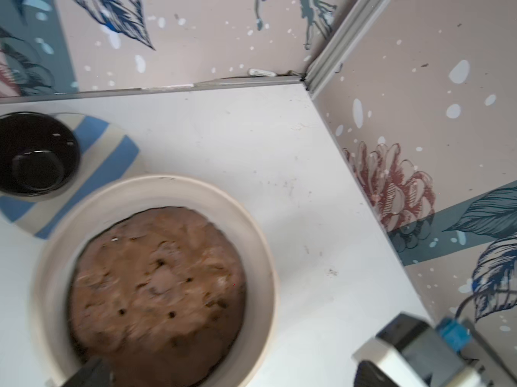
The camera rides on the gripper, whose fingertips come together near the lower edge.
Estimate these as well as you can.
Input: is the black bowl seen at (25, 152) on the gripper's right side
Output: no
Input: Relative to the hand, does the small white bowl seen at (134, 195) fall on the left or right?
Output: left
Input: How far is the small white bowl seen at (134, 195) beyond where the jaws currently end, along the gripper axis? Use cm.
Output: ~18.1 centimetres
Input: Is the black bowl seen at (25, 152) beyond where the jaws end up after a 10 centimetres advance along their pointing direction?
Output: yes
